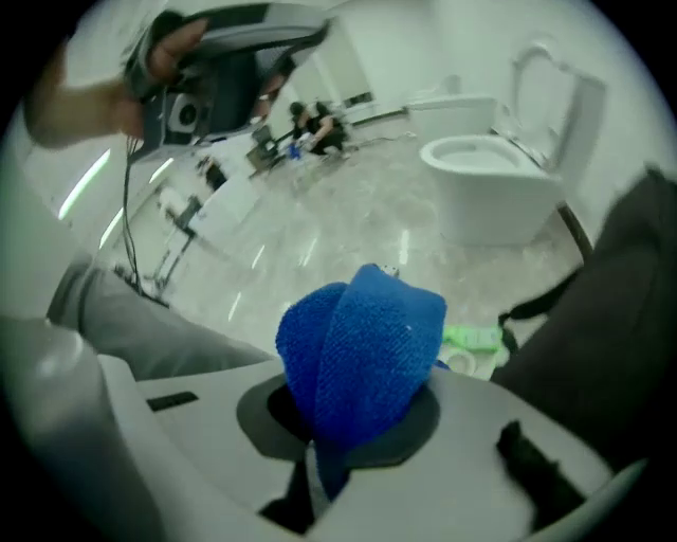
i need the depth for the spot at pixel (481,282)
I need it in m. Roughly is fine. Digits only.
0.53
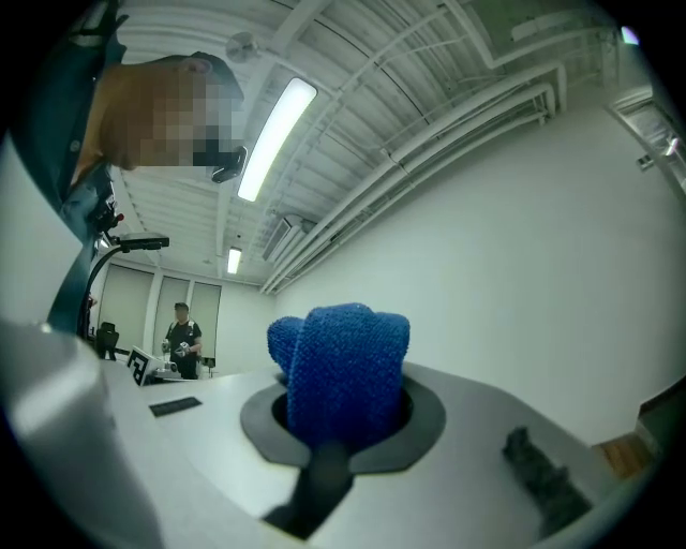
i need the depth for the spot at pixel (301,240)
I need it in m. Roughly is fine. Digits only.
2.27
